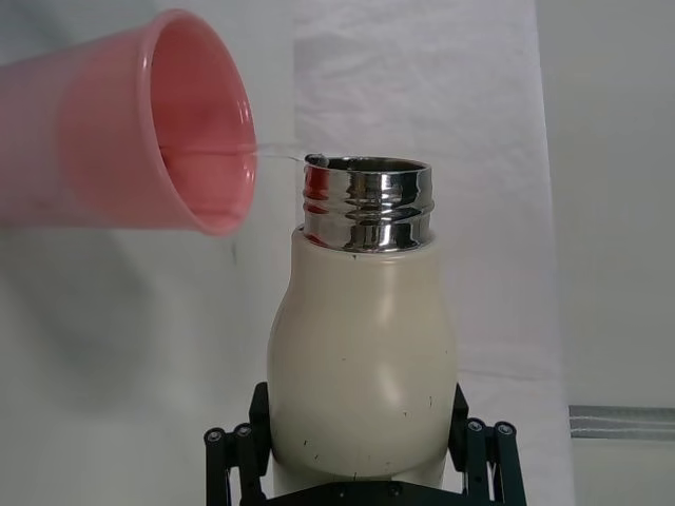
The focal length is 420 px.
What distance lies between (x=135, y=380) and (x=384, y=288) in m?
0.160

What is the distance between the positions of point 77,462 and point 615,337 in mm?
780

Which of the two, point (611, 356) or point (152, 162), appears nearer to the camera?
point (152, 162)

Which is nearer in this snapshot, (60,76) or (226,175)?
(60,76)

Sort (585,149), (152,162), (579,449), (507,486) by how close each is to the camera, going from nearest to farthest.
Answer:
(152,162)
(507,486)
(579,449)
(585,149)

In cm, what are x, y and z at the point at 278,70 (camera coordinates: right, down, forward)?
(-7.0, -21.1, 45.9)

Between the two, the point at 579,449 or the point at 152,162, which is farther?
the point at 579,449

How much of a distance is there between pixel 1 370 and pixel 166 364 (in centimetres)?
9.5

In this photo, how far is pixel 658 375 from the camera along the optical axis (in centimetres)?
68.0

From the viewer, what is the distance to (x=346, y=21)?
0.575 metres

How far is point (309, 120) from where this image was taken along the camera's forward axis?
1.874ft

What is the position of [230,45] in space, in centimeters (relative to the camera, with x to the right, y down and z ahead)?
(-9.2, -17.6, 34.0)

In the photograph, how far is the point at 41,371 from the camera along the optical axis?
163 millimetres

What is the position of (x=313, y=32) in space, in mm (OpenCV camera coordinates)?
(-40, -321, 582)

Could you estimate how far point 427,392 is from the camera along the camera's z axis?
0.132m

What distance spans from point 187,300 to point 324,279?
0.168m

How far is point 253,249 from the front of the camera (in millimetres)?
367

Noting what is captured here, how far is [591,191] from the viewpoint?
73.4 cm

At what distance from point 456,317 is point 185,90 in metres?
0.430

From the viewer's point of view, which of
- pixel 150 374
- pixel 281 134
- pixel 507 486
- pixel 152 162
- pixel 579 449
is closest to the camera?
pixel 152 162

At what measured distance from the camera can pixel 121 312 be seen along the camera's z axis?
0.206 meters

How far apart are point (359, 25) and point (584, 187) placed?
0.483 meters

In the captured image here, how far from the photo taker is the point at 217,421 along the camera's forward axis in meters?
0.290
